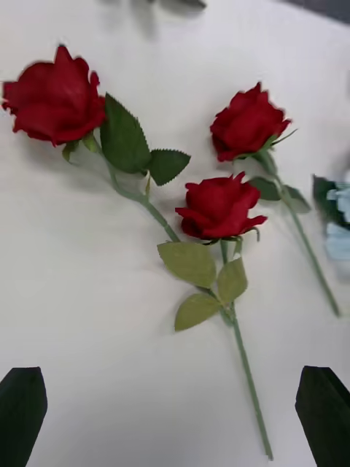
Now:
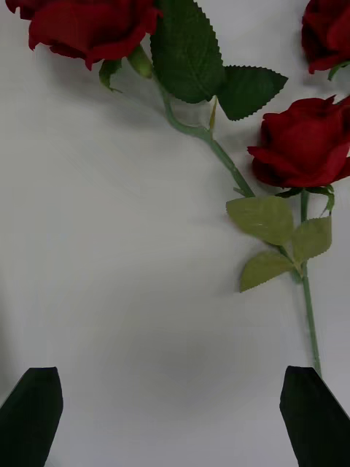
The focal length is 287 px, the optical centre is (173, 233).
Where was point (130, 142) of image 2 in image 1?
[82, 202]
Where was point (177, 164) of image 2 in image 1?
[120, 220]
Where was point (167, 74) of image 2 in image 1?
[111, 153]
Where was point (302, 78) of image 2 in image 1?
[215, 165]
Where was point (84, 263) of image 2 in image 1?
[33, 300]
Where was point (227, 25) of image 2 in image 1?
[158, 129]
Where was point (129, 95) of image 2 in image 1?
[84, 168]
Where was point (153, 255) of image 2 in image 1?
[97, 295]
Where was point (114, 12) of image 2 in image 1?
[74, 113]
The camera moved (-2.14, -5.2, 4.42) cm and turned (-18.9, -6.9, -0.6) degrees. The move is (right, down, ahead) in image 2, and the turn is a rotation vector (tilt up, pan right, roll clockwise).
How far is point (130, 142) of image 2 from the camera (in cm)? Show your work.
Match in image 1: (82, 202)
Lens distortion: small
Without the rotation = (82, 202) rotated by (18.9, 6.9, 0.6) degrees = (113, 101)
Disparity in y = 101 - 142 = -41 px
Pixels from centre = 101 - 233 = -132 px
Depth = (focal length · move down - pixels from centre · move ahead) / disparity = (287 · (-5.2) - (-132) · 4.42) / (-41) = (-1492.4 - (-583.44)) / (-41) = -908.96 / (-41) = 22.2 cm
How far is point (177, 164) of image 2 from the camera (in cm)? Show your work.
Match in image 1: (120, 220)
Lens distortion: small
Without the rotation = (120, 220) rotated by (18.9, 6.9, 0.6) degrees = (154, 120)
Disparity in y = 120 - 164 = -44 px
Pixels from centre = 120 - 233 = -113 px
Depth = (focal length · move down - pixels from centre · move ahead) / disparity = (287 · (-5.2) - (-113) · 4.42) / (-44) = (-1492.4 - (-499.46)) / (-44) = -992.94 / (-44) = 22.6 cm
